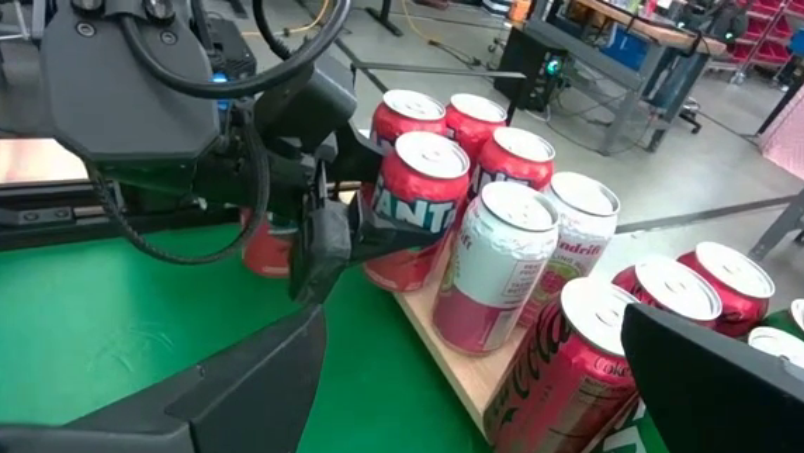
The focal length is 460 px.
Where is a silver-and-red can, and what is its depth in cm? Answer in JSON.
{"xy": [564, 391], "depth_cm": 23.4}
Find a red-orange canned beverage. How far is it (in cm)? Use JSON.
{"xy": [658, 280], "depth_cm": 27.4}
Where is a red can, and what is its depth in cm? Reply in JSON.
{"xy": [742, 283], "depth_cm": 29.8}
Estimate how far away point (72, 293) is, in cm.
35.4
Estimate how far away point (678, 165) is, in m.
3.329
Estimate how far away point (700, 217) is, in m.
2.735
